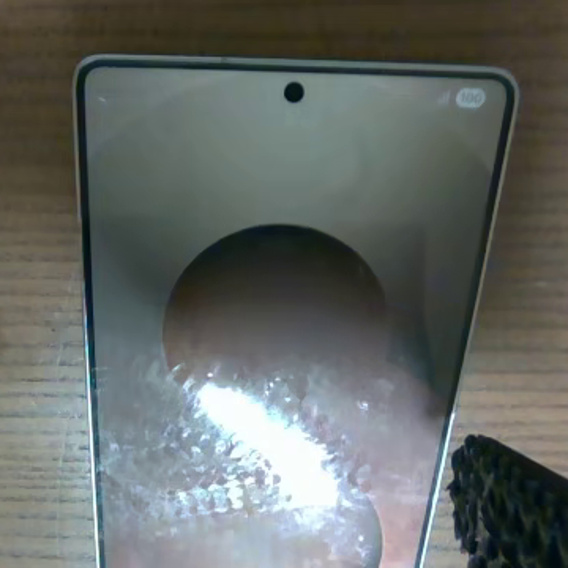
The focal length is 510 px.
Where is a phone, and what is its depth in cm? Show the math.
Location: (291, 180)
Edge pixels: (85, 311), (474, 311)
Size in pixels = 474 - 85 = 389 px
Actual size ~ 8.3 cm
Distance = focal length * actual size / size in pixels = 510 * 8.3 / 389 = 10.9 cm
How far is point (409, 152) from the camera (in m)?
0.099
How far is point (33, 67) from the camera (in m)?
0.095
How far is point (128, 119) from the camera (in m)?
0.097
